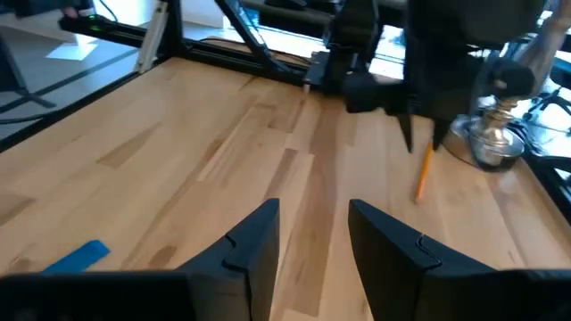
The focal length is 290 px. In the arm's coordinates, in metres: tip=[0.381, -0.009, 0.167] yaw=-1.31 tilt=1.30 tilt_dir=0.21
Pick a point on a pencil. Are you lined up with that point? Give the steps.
Pencil: at (421, 186)
Going straight down, the gripper lands: below the image
Gap right in the image ~ 0.199 m
Gap up in the image ~ 0.226 m
Image right, in the arm's axes = (cos(yaw), sin(yaw)) = (cos(-1.31), sin(-1.31)) = (0.258, -0.966)
Image up, in the arm's axes = (-sin(yaw), cos(yaw)) = (0.966, 0.258)
Move = gap right * image right + gap up * image up = 0.199 * (0.258, -0.966) + 0.226 * (0.966, 0.258) = (0.270, -0.134) m
Target = tip + move = (0.381, -0.009) + (0.270, -0.134) = (0.651, -0.143) m
Length of the move = sqrt(0.270**2 + (-0.134)**2) = 0.301 m
Lined up (within 0.02 m)? 0.301 >= 0.02, so no
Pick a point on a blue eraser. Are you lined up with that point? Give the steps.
Blue eraser: at (94, 251)
Going straight down, the gripper lands: below the image
Gap right in the image ~ -0.162 m
Gap up in the image ~ 0.082 m
Image right, in the arm's axes = (cos(yaw), sin(yaw)) = (cos(-1.31), sin(-1.31)) = (0.258, -0.966)
Image up, in the arm's axes = (-sin(yaw), cos(yaw)) = (0.966, 0.258)
Move = gap right * image right + gap up * image up = -0.162 * (0.258, -0.966) + 0.082 * (0.966, 0.258) = (0.037, 0.178) m
Target = tip + move = (0.381, -0.009) + (0.037, 0.178) = (0.418, 0.169) m
Length of the move = sqrt(0.037**2 + 0.178**2) = 0.182 m
Lined up (within 0.02 m)? 0.182 >= 0.02, so no
